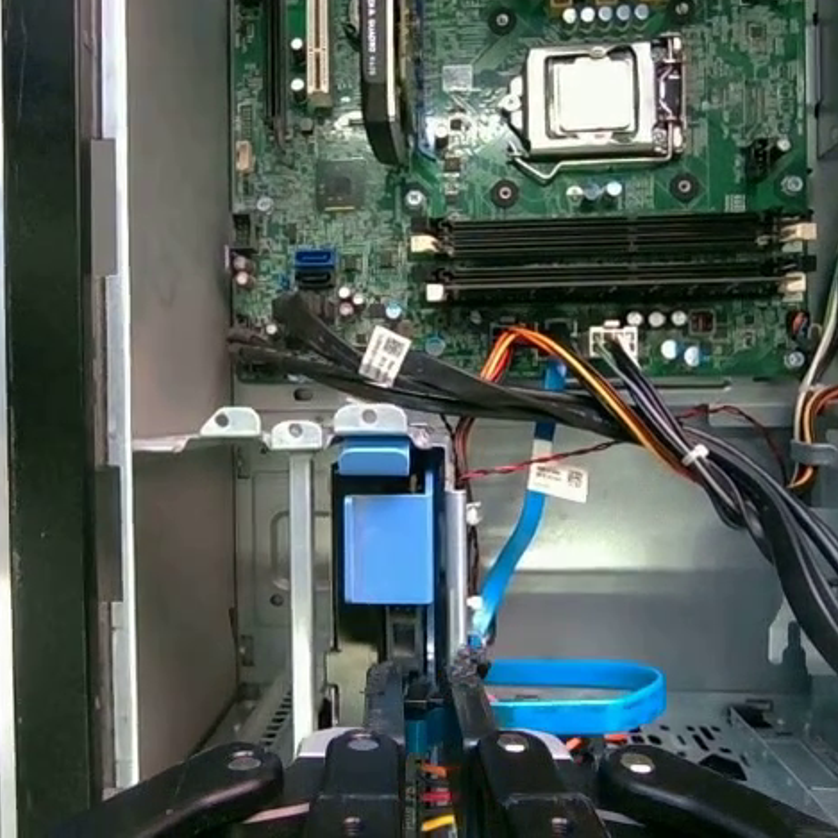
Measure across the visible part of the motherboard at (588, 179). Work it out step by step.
Physical size ~ 24.4 cm
Edges: (233, 179), (808, 179)
Size in pixels = 808 - 233 = 575 px
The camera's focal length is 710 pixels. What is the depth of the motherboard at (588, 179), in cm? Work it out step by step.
Distance = focal length * physical size / size in pixels = 710 * 24.4 / 575 = 30.1 cm
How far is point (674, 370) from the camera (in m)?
0.294
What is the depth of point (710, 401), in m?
0.304
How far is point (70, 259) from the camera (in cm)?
15.8
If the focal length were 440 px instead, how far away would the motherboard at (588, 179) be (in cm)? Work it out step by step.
Distance = focal length * physical size / size in pixels = 440 * 24.4 / 575 = 18.7 cm
